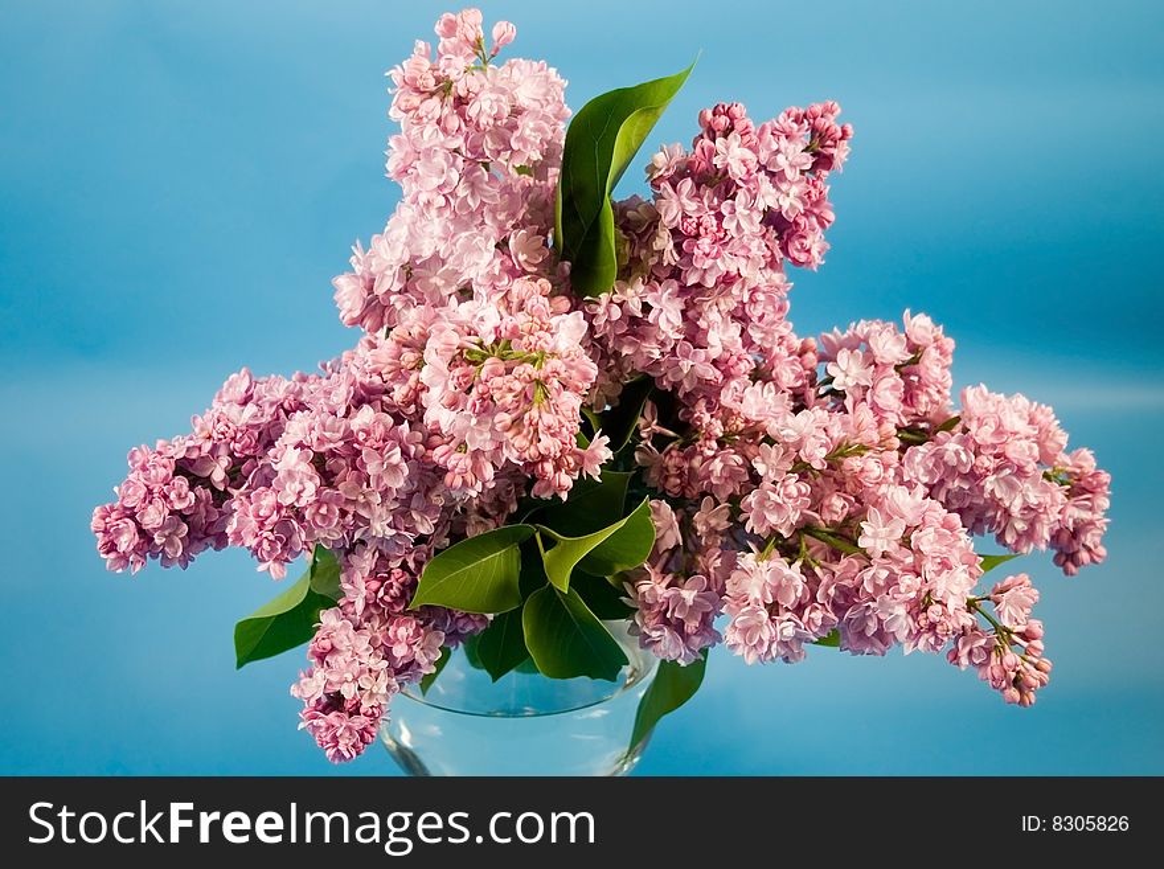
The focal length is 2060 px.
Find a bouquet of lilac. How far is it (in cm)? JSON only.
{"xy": [609, 422], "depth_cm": 84.2}
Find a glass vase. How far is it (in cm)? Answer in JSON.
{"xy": [520, 721], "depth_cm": 92.3}
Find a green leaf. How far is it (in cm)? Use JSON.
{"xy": [599, 175], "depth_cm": 78.5}
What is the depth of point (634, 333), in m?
0.787
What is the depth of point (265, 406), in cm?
78.2
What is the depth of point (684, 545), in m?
0.825
